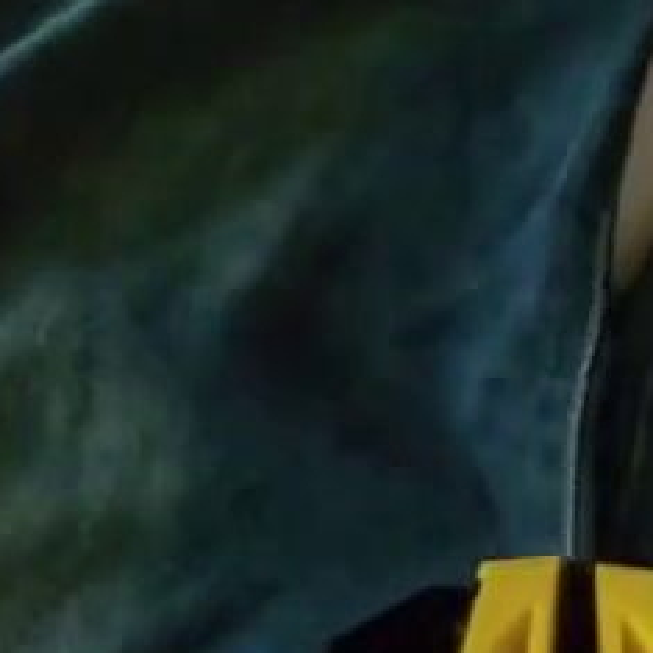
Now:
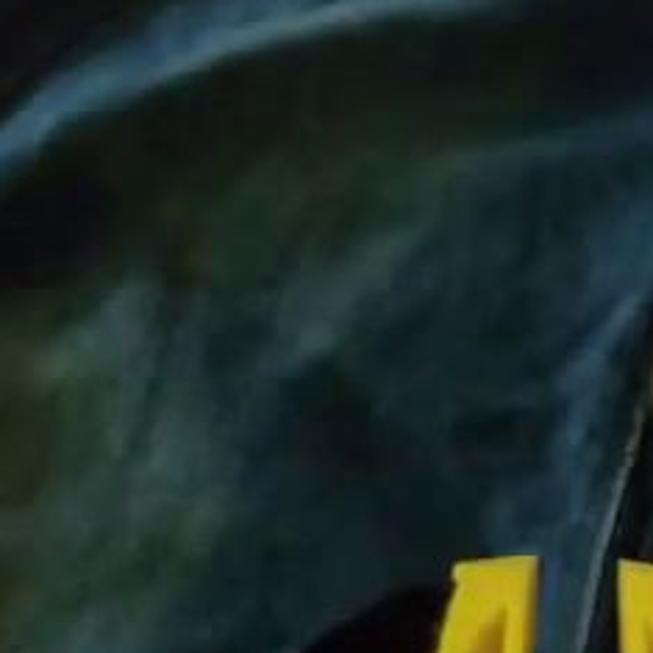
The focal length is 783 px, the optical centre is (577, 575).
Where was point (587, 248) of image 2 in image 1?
[526, 119]
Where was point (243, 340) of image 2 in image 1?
[171, 287]
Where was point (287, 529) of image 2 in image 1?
[251, 476]
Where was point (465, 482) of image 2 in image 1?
[424, 380]
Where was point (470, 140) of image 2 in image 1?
[382, 25]
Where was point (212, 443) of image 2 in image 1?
[158, 402]
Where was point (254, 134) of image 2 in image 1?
[148, 68]
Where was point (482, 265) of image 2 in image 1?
[413, 157]
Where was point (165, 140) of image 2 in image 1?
[55, 96]
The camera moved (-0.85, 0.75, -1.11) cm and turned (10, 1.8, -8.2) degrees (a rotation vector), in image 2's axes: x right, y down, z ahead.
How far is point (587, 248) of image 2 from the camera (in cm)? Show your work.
In image 1: (526, 119)
Lens distortion: too large to triangulate
Depth ≈ 23.4 cm
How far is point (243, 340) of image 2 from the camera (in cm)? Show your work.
In image 1: (171, 287)
Lens distortion: too large to triangulate
Depth ≈ 18.6 cm
